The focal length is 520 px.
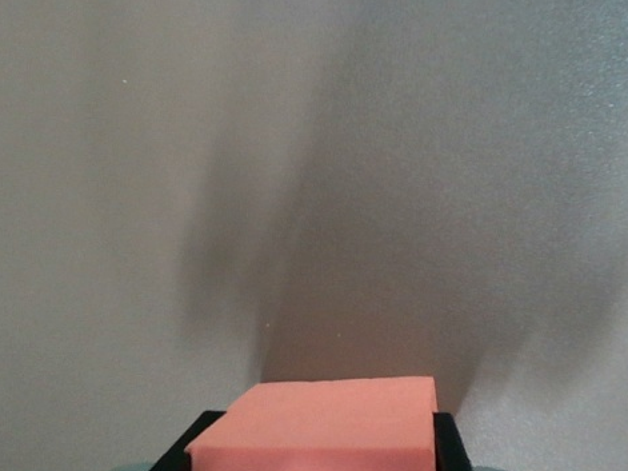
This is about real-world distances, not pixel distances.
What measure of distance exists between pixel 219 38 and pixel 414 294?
11.0 cm

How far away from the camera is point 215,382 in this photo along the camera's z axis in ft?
0.607

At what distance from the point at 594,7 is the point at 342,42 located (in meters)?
0.078

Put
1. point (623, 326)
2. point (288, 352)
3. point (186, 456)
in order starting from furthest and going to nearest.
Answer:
point (288, 352)
point (623, 326)
point (186, 456)

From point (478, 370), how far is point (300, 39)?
4.86 inches

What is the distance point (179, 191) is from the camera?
0.188 metres

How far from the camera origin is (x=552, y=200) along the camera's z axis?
0.154 meters

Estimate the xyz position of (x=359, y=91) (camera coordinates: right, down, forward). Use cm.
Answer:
(1.5, -4.7, 17.0)

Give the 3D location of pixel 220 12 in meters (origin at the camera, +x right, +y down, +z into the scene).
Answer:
(-0.032, -0.076, 0.183)

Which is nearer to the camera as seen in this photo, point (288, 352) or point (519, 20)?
point (519, 20)

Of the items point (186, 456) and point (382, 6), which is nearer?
point (186, 456)

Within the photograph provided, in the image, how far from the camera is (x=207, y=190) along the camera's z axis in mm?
185

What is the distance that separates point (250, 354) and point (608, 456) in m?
0.121

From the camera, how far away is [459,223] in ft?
0.531

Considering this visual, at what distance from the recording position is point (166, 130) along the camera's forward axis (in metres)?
0.189

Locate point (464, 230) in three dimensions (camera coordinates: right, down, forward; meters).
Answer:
(0.048, -0.002, 0.161)

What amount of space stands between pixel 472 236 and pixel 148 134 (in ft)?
0.389

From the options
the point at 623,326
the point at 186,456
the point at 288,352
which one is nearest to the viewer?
the point at 186,456

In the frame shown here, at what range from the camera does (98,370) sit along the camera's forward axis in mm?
198

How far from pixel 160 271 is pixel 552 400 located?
0.140 meters

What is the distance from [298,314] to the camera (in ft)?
0.579

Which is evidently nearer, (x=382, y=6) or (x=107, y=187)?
(x=382, y=6)

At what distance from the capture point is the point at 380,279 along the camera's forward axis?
16.9 cm
